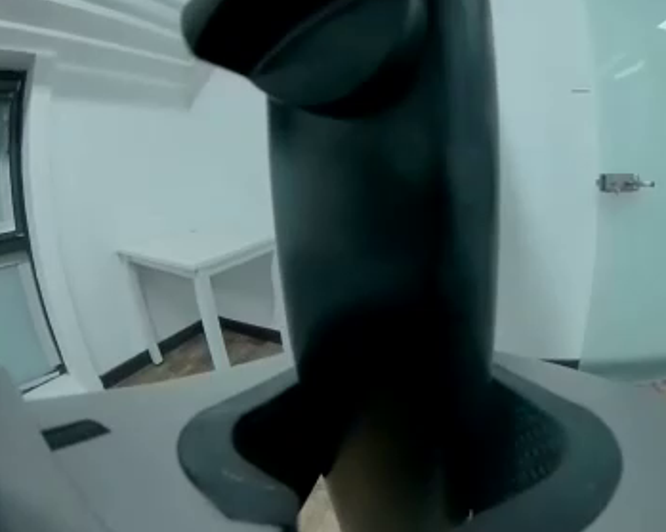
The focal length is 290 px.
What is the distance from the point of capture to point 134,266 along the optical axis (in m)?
1.645

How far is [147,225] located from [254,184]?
74.8cm

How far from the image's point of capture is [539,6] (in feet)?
2.263

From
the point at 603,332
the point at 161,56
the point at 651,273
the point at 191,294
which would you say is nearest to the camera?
the point at 651,273

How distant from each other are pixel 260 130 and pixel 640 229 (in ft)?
6.498

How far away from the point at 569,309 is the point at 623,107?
0.940 meters

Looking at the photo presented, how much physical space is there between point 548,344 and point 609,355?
34.0 cm

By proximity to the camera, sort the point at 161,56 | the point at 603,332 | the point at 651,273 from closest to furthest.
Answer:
the point at 651,273, the point at 603,332, the point at 161,56

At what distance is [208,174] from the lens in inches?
71.82

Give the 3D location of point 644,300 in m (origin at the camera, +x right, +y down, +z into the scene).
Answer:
(1.379, 0.244, 0.870)

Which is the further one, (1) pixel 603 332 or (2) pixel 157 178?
(2) pixel 157 178

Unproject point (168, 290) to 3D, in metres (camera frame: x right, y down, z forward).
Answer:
(-1.095, 0.192, 1.905)

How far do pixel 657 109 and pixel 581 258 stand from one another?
0.743 m

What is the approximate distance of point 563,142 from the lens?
33.58 inches

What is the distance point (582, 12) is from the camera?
60.2 cm

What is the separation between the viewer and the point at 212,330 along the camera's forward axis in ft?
4.277

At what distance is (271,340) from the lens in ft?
6.580

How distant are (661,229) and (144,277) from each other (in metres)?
2.741

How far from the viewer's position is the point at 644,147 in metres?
0.679

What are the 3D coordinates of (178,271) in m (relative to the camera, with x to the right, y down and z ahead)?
(-0.674, 0.042, 1.248)

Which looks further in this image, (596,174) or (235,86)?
(235,86)

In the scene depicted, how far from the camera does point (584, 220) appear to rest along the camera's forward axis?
911mm

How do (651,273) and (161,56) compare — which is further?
(161,56)
